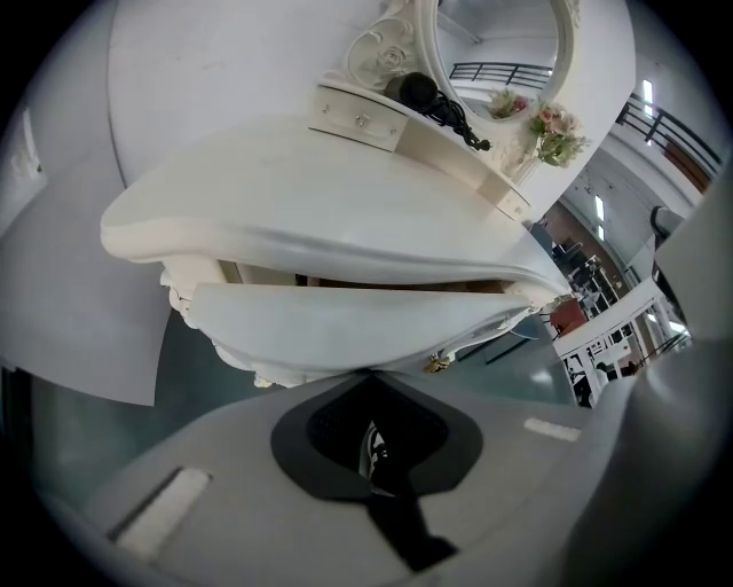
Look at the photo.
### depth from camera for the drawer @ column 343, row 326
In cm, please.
That's 11 cm.

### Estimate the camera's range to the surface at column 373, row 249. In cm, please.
The depth is 10 cm.

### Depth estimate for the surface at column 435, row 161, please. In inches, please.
Depth: 16 in.

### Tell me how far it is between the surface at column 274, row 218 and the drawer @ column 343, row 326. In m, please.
Around 0.07 m.

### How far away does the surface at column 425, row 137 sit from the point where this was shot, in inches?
The depth is 12 in.

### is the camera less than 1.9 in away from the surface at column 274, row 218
No.

